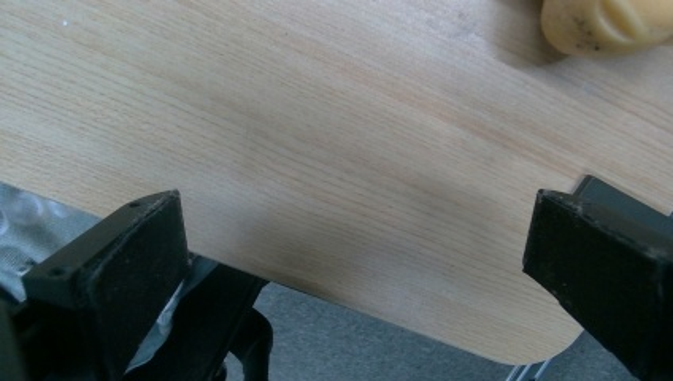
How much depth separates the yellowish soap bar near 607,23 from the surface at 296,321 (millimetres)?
about 740 mm

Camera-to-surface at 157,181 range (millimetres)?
about 122 mm

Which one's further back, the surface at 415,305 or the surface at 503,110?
the surface at 415,305

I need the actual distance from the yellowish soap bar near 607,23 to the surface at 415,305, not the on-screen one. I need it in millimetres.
about 107 mm

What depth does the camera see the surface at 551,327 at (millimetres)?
about 140 mm

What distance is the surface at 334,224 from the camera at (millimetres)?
about 127 mm

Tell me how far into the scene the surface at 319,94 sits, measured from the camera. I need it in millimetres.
about 114 mm

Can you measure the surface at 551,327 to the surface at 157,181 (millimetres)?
about 163 mm

